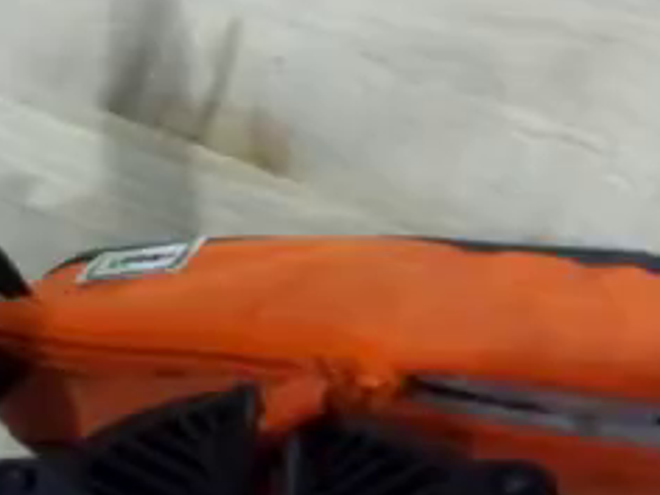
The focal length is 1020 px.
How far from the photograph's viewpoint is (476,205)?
12.89 inches

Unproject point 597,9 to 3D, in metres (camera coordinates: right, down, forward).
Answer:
(0.081, -0.073, 0.328)

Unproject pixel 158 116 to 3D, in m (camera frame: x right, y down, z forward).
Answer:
(-0.061, -0.046, 0.362)

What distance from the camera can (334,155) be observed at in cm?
34.2

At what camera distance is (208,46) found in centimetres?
36.1

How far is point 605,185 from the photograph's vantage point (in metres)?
0.319

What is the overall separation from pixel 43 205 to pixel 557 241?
0.181m

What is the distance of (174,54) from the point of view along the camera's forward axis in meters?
0.364

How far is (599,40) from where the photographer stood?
326 mm

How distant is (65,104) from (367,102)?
113 mm

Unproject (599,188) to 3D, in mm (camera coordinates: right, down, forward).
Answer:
(81, -17, 319)

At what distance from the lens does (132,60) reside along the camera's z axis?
1.206 feet

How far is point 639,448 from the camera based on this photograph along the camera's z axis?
0.752 ft

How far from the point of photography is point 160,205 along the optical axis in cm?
35.6
